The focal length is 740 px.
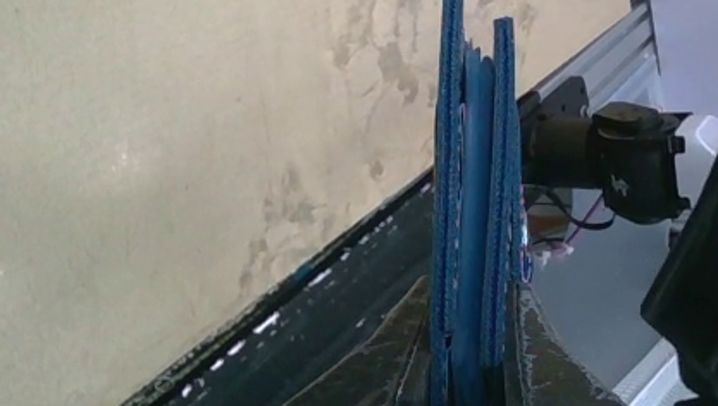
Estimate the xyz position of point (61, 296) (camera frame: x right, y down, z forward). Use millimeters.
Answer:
(-131, 42, 371)

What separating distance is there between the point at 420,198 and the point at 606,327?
346 mm

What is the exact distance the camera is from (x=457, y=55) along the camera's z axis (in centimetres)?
11.9

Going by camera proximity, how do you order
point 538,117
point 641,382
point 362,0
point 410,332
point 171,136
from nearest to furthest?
point 410,332, point 171,136, point 362,0, point 538,117, point 641,382

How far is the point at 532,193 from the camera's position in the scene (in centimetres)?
64.4

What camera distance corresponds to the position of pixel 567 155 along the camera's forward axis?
0.595 m

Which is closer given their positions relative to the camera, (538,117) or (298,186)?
(298,186)

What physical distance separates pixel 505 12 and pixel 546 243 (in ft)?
0.694

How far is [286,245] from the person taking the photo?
18.23 inches

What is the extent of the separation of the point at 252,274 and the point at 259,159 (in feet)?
0.217

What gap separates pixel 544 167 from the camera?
0.612m

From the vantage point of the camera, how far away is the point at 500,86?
11.6 centimetres

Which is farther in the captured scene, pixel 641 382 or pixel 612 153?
pixel 641 382

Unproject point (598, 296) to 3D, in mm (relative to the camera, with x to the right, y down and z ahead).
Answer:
(250, 100, 750)

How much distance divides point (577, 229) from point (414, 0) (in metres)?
0.292

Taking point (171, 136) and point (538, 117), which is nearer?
point (171, 136)

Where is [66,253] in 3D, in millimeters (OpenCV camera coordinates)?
(-129, 22, 371)

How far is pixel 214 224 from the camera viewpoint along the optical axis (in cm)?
42.5

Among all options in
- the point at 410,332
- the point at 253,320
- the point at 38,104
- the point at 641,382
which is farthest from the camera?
the point at 641,382

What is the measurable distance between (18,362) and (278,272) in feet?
0.466

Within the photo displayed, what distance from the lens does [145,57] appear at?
38.8 cm

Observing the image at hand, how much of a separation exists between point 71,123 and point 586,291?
1.729ft

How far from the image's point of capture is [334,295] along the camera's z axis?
48.7 centimetres
